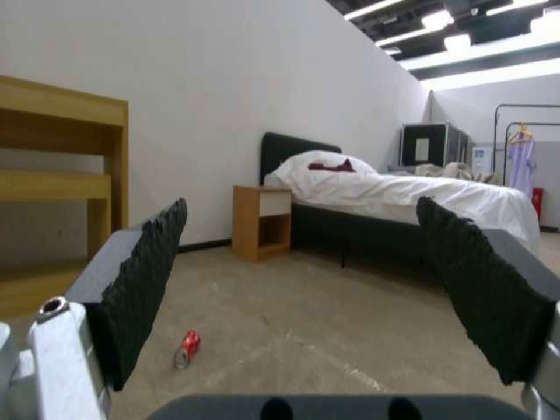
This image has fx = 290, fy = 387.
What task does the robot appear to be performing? The robot appears to be approaching a discarded can on the floor in order to pick it up.
camera to the spot at pixel <406, 48> distance pls
Use meters. Roughly is fine. 7.8
how far away is the can @ <188, 347> from the camera in this shot
Use meters. Roughly is fine. 1.1
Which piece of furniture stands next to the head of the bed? A small wooden nightstand stands next to the head of the bed.
What is the true 3D distance from the spot at pixel <102, 108> to the can @ <188, 347>, in meters? Roughly is fine. 1.1
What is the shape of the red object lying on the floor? Cylindrical
Need depth of the spot at pixel <74, 217> from the camera. Use meters. Roughly is fine. 1.8
